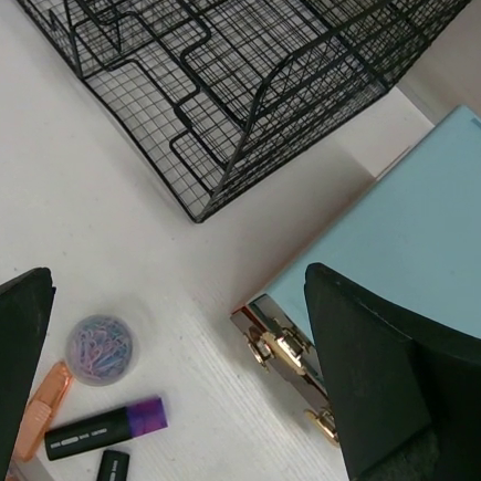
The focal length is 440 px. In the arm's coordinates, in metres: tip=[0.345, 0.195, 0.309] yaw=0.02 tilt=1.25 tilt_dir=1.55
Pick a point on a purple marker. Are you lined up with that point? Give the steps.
Purple marker: at (121, 425)
Where the gripper would land if it went straight down: (157, 349)
Error right in the picture ≈ -0.031 m
Error up in the picture ≈ -0.064 m
Picture right, in the arm's axes = (cos(yaw), sin(yaw)) = (cos(0.02), sin(0.02)) = (1.000, 0.020)
Picture up, in the arm's axes = (-sin(yaw), cos(yaw)) = (-0.020, 1.000)
Move = error right * picture right + error up * picture up = -0.031 * (1.000, 0.020) + (-0.064) * (-0.020, 1.000) = (-0.030, -0.065) m
Target = tip + move = (0.345, 0.195) + (-0.030, -0.065) = (0.315, 0.130) m
Distance to move = sqrt((-0.030)^2 + (-0.065)^2) = 0.072 m
Lined up (within 0.02 m)? 0.072 >= 0.02, so no
